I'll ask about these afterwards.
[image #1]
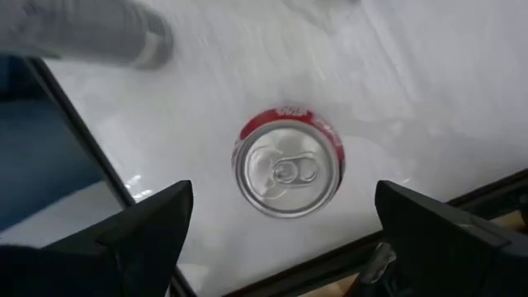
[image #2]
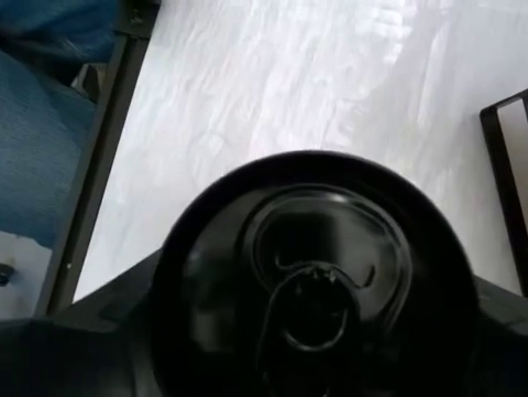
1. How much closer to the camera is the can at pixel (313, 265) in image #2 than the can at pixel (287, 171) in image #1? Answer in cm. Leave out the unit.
7.5
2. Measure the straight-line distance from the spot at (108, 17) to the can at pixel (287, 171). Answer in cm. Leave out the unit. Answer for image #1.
14.0
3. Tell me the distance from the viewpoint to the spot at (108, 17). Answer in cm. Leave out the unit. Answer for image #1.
15.7
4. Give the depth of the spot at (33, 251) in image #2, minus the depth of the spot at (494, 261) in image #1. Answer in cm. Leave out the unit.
92.1
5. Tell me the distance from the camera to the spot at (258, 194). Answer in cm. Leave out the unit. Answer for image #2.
6.7
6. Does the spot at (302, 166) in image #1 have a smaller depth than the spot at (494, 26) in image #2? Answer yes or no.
yes
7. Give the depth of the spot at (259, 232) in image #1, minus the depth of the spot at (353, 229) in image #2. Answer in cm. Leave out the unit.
22.3
